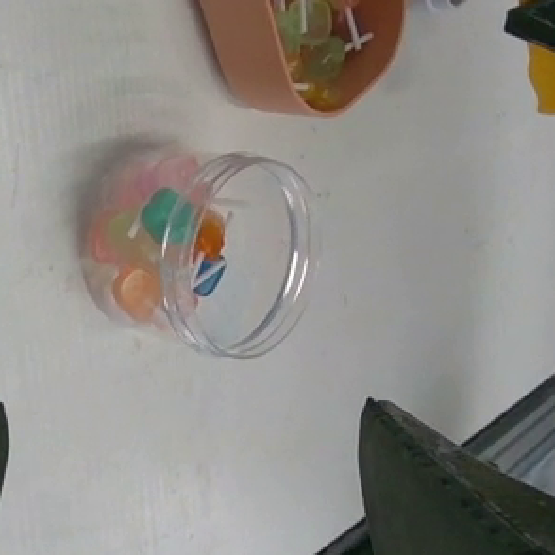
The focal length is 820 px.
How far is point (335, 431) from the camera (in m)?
0.52
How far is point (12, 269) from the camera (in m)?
0.32
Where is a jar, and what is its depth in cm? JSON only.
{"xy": [218, 257], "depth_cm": 38.5}
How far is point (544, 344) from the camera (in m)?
0.76
